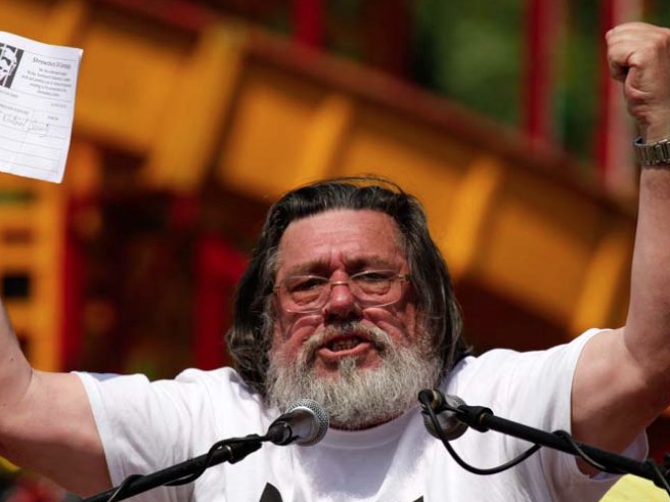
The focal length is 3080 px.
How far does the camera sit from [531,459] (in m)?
5.96

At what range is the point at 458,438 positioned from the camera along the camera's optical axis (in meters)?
5.90

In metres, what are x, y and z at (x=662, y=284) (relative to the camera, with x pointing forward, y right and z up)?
(5.56, 0.59, -0.06)

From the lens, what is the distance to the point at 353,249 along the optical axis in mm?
6641

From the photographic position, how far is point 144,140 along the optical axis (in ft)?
50.4

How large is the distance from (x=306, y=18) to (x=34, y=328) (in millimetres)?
2342

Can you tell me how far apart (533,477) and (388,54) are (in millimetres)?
15598

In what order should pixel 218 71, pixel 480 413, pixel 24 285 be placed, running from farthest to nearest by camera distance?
1. pixel 24 285
2. pixel 218 71
3. pixel 480 413

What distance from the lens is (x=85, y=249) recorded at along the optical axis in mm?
17284

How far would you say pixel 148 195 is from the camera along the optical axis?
15.9m

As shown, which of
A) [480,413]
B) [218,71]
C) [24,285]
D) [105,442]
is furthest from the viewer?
[24,285]

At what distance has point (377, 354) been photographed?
6344 millimetres

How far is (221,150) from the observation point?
15.1 meters

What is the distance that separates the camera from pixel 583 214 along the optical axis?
16.4 metres

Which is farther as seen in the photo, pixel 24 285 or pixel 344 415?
pixel 24 285

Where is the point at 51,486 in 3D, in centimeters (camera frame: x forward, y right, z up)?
(1609, -148, -123)

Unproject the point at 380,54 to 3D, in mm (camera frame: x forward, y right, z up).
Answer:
(21510, 314, 1371)

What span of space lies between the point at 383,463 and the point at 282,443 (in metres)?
0.83

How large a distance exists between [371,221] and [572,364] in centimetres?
112

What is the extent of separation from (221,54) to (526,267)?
2.26m

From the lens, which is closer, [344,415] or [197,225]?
[344,415]

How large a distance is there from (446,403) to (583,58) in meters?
31.0

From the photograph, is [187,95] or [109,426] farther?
[187,95]
